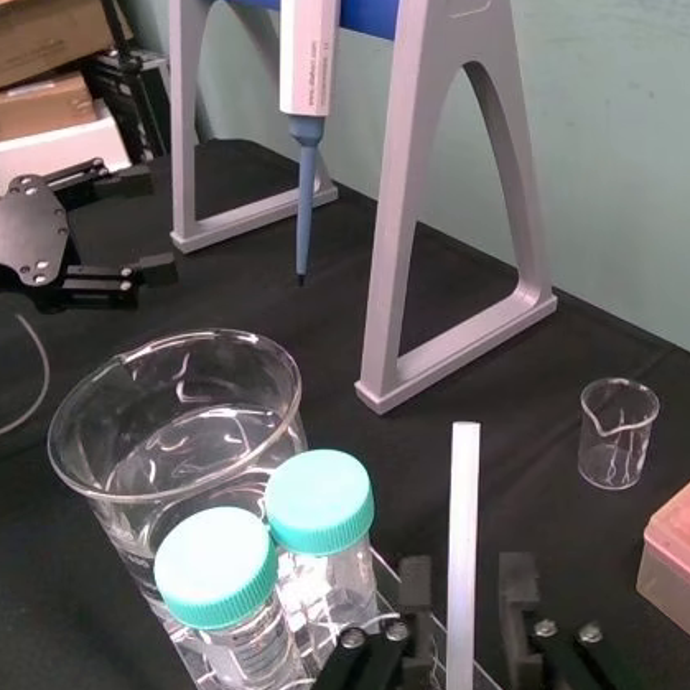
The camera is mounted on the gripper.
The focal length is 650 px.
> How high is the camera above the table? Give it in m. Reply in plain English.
The camera is 0.284 meters above the table.
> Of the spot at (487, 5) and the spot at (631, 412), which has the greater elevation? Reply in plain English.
The one that's higher is the spot at (487, 5).
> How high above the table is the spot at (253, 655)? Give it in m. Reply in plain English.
The spot at (253, 655) is 0.085 meters above the table.
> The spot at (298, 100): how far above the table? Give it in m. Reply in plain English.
Measured up from the table, the spot at (298, 100) is at 0.172 meters.
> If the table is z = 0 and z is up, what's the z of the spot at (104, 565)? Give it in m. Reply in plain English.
Relative to the table, the height of the spot at (104, 565) is 0.000 meters.
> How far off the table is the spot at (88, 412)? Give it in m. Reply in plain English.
The spot at (88, 412) is 0.110 meters above the table.
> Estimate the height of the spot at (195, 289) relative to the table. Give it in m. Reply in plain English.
Measured up from the table, the spot at (195, 289) is at 0.000 meters.
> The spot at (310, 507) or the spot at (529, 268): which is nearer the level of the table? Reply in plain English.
Of the spot at (310, 507) and the spot at (529, 268), the spot at (529, 268) is lower.
